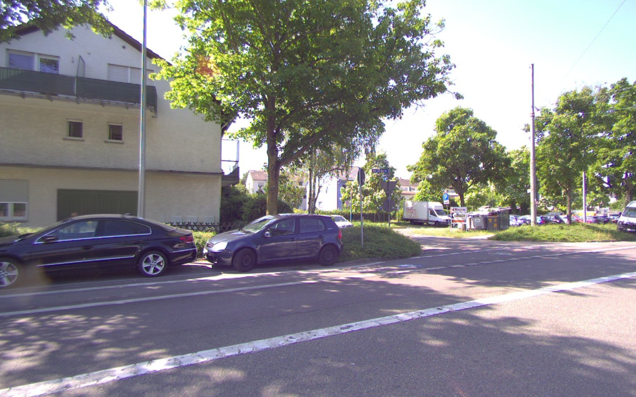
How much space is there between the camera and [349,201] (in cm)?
4138

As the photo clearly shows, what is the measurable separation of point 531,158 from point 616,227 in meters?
7.38

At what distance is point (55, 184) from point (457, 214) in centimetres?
2495

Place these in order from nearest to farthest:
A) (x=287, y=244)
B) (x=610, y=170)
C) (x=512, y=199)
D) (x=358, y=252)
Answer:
(x=287, y=244) < (x=358, y=252) < (x=610, y=170) < (x=512, y=199)

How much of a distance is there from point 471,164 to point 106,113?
26.1 m

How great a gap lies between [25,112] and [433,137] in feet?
82.7

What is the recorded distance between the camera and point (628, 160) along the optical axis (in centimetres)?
2689

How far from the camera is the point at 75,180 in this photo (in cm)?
1611

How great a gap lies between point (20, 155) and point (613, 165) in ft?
127

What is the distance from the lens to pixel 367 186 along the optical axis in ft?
144

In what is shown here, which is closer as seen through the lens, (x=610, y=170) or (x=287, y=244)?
(x=287, y=244)

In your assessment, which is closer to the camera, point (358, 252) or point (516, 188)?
point (358, 252)

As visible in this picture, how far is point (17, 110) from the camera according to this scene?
50.4ft

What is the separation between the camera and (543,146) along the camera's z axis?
22862 mm

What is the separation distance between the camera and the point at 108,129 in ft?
56.9

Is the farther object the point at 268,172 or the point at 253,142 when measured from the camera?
the point at 253,142

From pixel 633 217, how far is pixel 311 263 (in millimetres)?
26149

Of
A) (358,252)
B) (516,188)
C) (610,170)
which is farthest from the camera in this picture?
(516,188)

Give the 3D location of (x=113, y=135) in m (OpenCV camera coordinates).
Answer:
(-11.05, -3.25, 19.07)

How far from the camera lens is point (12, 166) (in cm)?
1499

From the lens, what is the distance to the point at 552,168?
21.9 metres

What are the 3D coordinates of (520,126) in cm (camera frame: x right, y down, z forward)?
(1465, -498, 2528)

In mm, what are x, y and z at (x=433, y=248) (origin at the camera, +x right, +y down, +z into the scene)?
(4967, 2047, 14934)
